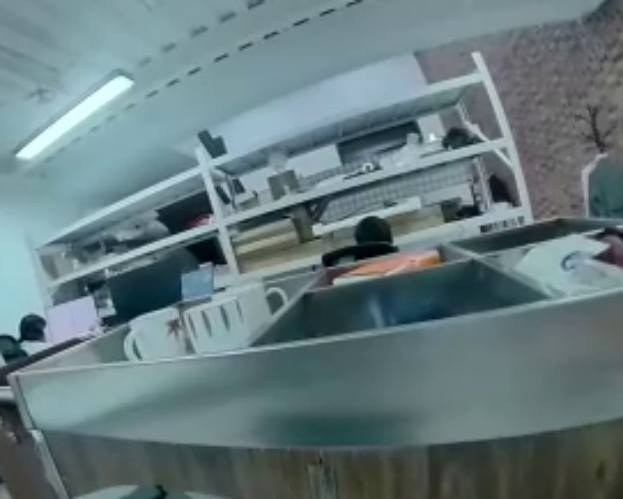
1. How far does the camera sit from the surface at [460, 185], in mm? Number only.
3767
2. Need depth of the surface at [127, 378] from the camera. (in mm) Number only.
264
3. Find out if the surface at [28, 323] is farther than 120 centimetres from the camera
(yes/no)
yes
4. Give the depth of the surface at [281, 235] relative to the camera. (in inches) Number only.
94.4
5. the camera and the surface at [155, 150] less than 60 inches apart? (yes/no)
no
